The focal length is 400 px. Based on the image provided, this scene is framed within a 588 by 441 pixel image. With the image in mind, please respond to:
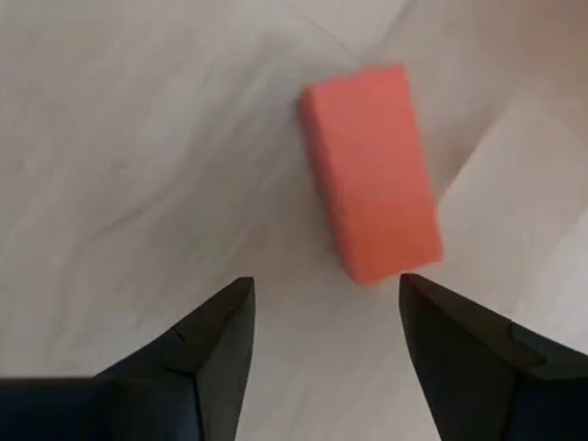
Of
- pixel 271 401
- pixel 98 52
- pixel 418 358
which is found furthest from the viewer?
pixel 271 401

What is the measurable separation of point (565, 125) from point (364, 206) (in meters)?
0.080

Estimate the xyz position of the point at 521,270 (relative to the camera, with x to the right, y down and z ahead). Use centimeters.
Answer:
(8.0, 1.7, 14.1)

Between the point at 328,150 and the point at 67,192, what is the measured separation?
7.7 centimetres

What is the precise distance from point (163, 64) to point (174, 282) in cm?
6.5

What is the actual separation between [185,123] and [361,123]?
0.051 metres

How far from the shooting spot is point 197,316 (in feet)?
0.258

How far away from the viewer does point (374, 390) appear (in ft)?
0.455

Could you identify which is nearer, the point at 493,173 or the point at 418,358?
the point at 418,358

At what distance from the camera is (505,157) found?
134 millimetres

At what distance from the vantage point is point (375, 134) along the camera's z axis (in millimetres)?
111

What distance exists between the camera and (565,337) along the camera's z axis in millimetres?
147

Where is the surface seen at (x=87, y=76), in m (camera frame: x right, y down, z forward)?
(-0.059, -0.041, 0.111)

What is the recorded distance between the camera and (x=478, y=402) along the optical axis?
65 mm

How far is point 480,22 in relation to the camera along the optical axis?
127 millimetres

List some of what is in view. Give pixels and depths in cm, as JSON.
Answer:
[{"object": "red-orange block", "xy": [370, 172], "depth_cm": 11.3}]

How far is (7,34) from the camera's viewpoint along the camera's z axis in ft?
0.349
